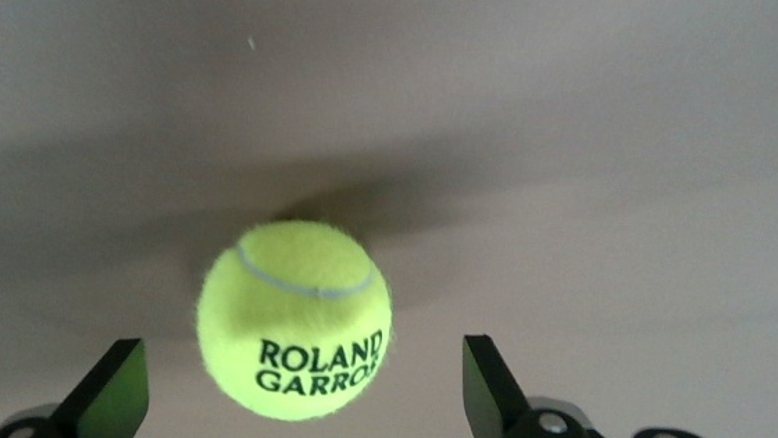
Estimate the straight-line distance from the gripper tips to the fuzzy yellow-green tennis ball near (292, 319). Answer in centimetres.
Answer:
approx. 0.9 cm
